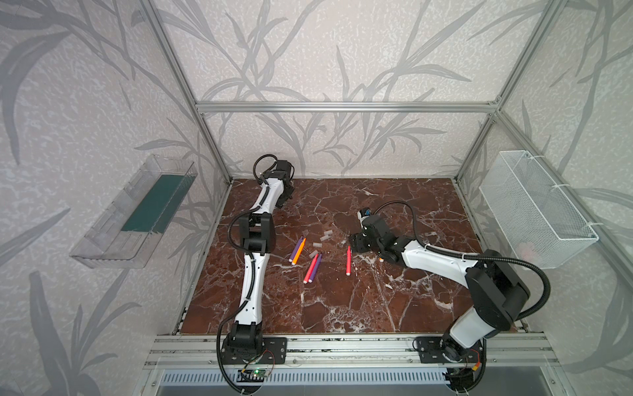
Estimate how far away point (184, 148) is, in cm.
93.9
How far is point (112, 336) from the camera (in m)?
0.630
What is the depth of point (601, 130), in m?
0.623
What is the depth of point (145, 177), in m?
0.738
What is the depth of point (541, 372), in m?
0.724
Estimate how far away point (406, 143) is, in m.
1.135
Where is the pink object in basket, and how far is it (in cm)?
(528, 254), 73.6 cm
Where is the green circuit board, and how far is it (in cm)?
(261, 373), 71.1 cm
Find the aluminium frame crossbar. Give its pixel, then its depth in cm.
(483, 108), 96.9 cm
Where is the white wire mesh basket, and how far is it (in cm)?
(546, 224), 62.5 cm
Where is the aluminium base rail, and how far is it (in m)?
(168, 350), 0.766 m
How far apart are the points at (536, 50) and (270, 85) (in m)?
0.913
